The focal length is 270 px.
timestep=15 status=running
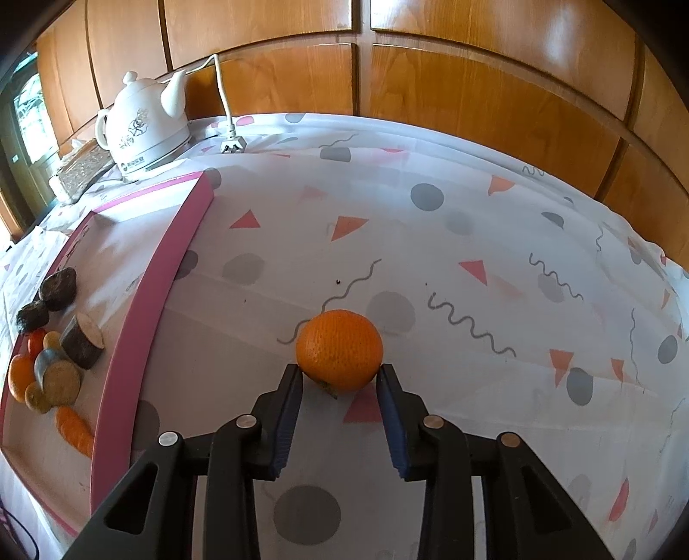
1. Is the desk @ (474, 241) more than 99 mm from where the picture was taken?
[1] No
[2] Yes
[2]
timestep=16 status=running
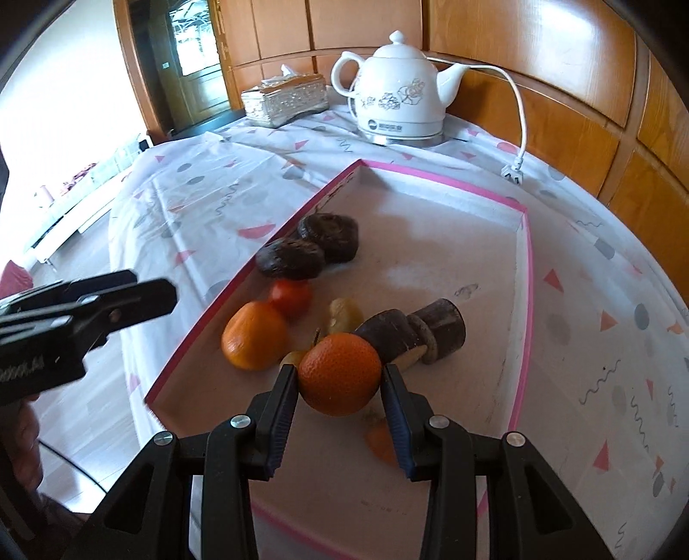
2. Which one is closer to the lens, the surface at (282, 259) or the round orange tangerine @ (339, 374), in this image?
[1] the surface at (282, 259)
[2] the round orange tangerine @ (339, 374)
[2]
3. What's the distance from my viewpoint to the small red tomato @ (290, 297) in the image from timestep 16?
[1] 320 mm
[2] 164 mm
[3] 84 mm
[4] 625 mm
[2]
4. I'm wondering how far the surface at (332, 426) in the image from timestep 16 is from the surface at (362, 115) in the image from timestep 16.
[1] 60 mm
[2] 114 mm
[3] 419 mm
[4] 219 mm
[3]
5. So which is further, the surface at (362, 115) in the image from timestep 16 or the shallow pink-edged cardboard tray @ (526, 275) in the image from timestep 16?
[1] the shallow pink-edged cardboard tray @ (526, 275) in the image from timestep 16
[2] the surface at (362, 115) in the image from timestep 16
[2]
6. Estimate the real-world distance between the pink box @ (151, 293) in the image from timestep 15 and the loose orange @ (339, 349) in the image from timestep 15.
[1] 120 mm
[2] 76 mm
[1]
